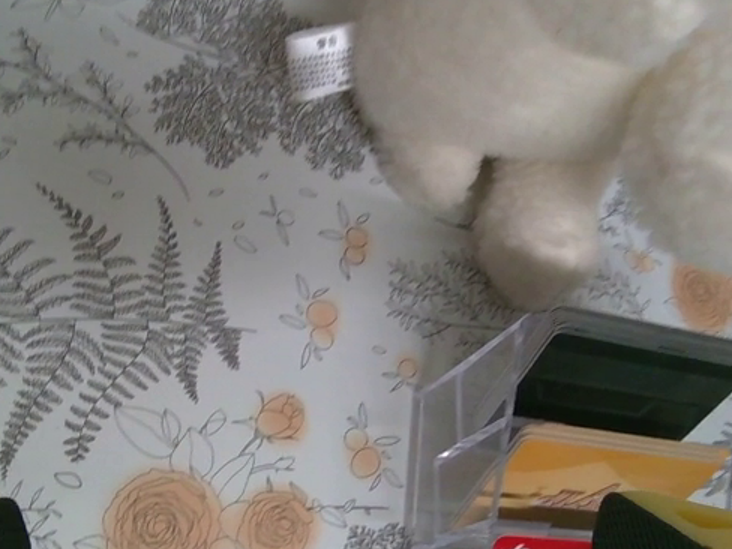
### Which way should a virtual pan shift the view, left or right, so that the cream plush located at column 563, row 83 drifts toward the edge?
left

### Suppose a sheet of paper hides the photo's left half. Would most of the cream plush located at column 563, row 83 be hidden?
no

